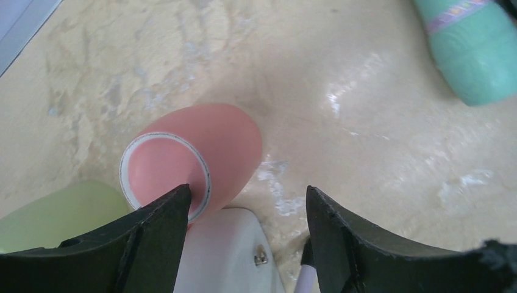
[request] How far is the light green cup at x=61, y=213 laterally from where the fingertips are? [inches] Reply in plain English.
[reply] The lateral offset of the light green cup at x=61, y=213 from the gripper fingertips is 6.5 in left.
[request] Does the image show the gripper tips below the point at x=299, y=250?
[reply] No.
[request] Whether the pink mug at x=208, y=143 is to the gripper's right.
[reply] no
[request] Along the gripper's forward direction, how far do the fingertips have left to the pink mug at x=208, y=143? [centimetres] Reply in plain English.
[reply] The approach depth from the fingertips to the pink mug at x=208, y=143 is about 1.7 cm.
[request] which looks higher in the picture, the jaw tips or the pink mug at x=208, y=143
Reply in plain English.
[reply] The pink mug at x=208, y=143 is higher in the picture.
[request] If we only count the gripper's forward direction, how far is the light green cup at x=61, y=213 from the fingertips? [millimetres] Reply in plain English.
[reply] Along where the gripper points, the separation between its tips and the light green cup at x=61, y=213 is 27 mm.
